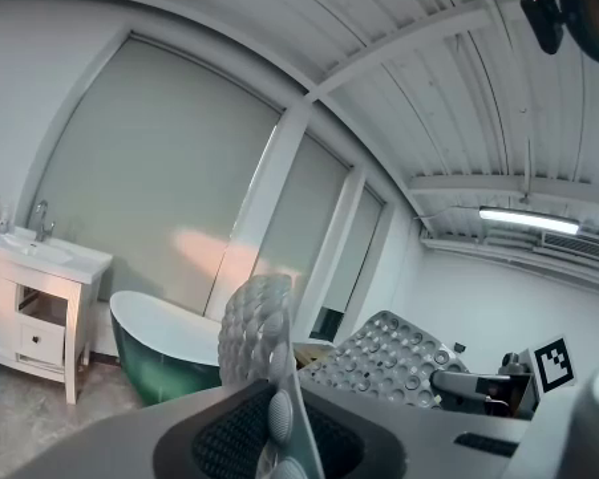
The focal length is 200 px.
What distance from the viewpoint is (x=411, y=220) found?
3.12 metres

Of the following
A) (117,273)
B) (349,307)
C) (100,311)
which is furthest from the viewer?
(349,307)

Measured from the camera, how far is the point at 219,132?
1.52 metres

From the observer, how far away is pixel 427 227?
324.9cm

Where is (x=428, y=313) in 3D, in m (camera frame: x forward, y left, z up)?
(3.049, -2.248, -1.174)

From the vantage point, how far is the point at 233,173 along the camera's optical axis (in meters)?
1.61

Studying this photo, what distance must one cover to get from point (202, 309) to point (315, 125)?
6.757 ft

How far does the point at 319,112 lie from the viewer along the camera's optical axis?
1.90 metres

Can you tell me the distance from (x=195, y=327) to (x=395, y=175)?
8.846ft

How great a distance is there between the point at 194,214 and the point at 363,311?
7.568ft

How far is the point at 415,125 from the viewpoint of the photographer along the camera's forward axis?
6.086 feet

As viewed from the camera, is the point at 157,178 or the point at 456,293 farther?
the point at 456,293

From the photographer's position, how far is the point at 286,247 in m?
1.98

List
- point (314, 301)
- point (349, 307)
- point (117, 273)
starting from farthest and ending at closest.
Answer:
point (349, 307)
point (314, 301)
point (117, 273)

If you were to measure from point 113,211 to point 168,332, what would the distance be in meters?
0.95

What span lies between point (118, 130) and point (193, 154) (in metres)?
0.59

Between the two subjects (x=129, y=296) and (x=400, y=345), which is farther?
(x=129, y=296)

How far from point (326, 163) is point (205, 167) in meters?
1.29

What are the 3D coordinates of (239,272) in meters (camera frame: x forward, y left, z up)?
(1.542, 0.478, -0.260)

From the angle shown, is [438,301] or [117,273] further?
[438,301]

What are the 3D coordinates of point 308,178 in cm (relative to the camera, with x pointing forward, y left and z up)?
(208.9, -10.1, 63.1)

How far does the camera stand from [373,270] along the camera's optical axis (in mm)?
2642

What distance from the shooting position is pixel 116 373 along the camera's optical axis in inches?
33.23
